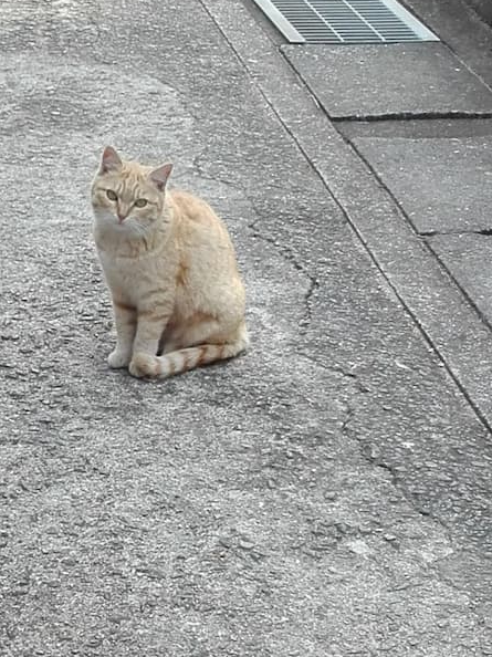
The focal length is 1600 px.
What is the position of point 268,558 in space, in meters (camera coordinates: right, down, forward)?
(0.05, 0.55, 3.86)

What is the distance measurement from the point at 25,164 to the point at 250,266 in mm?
1188

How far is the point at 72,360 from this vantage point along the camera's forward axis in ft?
15.6

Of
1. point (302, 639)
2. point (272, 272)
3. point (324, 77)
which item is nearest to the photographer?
point (302, 639)

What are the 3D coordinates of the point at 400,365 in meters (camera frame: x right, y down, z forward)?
(0.46, 0.11, 4.77)

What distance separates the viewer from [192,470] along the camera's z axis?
422 cm

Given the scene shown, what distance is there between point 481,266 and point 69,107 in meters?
2.10

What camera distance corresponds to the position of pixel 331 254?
547cm

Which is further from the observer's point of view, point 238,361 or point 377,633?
point 238,361

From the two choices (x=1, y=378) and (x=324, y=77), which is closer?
(x=1, y=378)

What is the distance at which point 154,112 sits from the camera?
6.66 m

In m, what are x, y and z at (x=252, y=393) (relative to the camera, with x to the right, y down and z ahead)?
(0.02, 0.19, 4.61)

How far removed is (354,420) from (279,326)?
23.8 inches

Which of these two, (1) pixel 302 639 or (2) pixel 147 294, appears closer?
(1) pixel 302 639

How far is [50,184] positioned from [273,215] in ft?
2.80

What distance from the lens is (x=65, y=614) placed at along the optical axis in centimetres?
360

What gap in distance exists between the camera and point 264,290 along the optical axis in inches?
205

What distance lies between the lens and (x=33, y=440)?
4.32 meters

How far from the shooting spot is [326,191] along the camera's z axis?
597cm

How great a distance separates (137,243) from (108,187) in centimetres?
18

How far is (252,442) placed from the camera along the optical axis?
4.36 meters

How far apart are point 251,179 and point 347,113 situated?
85cm

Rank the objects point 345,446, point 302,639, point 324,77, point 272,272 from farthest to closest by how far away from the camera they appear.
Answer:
point 324,77, point 272,272, point 345,446, point 302,639
